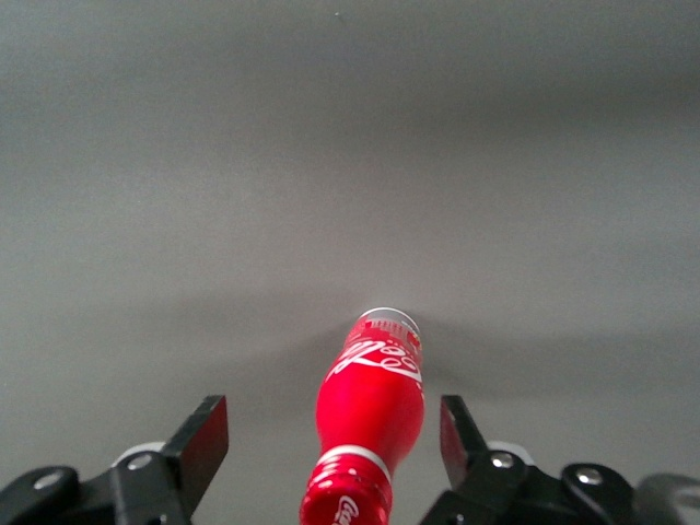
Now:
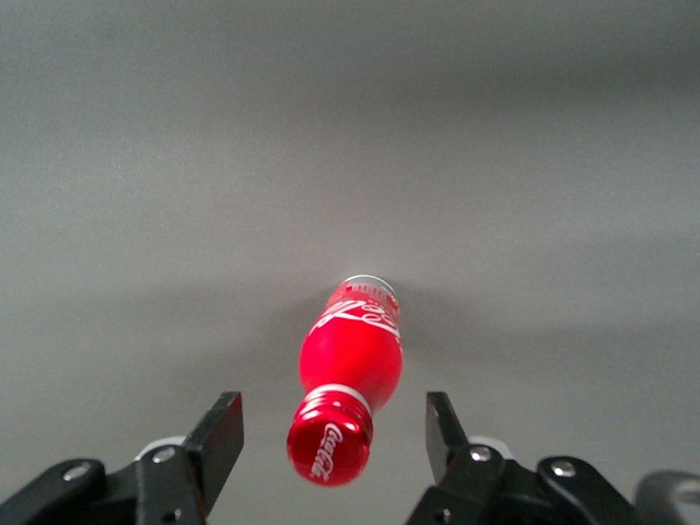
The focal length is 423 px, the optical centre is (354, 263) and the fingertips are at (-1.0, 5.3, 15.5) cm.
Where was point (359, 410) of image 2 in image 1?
[376, 477]
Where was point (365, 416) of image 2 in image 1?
[383, 482]
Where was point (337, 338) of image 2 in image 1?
[354, 389]
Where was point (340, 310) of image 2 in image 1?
[358, 353]
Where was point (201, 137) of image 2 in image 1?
[218, 170]
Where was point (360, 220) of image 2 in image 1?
[379, 251]
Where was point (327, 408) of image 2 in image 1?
[342, 477]
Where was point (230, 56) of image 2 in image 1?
[246, 88]
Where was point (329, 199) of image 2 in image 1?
[348, 231]
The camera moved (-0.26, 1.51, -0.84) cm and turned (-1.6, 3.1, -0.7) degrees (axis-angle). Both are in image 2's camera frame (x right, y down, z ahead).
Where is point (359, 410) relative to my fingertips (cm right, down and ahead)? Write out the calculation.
In image 1: (376, 477)
Lens distortion: small
Corrected for the turn = (376, 477) rotated by (1.6, -3.1, 0.7) degrees = (350, 462)
Disparity in y = 462 - 410 = 52 px
Pixels from centre = 462 - 263 = 199 px
Depth = (focal length * move down - pixels from centre * move ahead) / disparity = (423 * 1.51 - 199 * (-0.84)) / 52 = (638.73 - (-167.16)) / 52 = 805.89 / 52 = 15.5 cm
Right of the camera = (x - centre x) * depth / focal length = (359 - 354) * 15.5 / 423 = 0.2 cm
Down from the camera = (y - centre y) * depth / focal length = (410 - 263) * 15.5 / 423 = 5.4 cm
Offset = (right, down, depth) - fingertips = (0.2, 5.4, 15.5) - (-1.0, 5.3, 15.5) = (1.2, 0.1, 0.0) cm
If I closed now, would that point be between the fingertips? yes
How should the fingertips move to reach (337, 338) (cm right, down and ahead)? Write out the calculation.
In image 1: (354, 389)
Lens distortion: small
Corrected for the turn = (354, 389) rotated by (1.6, -3.1, 0.7) degrees = (330, 376)
Disparity in y = 376 - 338 = 38 px
Pixels from centre = 376 - 263 = 113 px
Depth = (focal length * move down - pixels from centre * move ahead) / disparity = (423 * 1.51 - 113 * (-0.84)) / 38 = (638.73 - (-94.92)) / 38 = 733.65 / 38 = 19.3 cm
Right of the camera = (x - centre x) * depth / focal length = (337 - 354) * 19.3 / 423 = -0.8 cm
Down from the camera = (y - centre y) * depth / focal length = (338 - 263) * 19.3 / 423 = 3.4 cm
Offset = (right, down, depth) - fingertips = (-0.8, 3.4, 19.3) - (-1.0, 5.3, 15.5) = (0.2, -1.9, 3.8) cm
If I closed now, would that point be between the fingertips? no
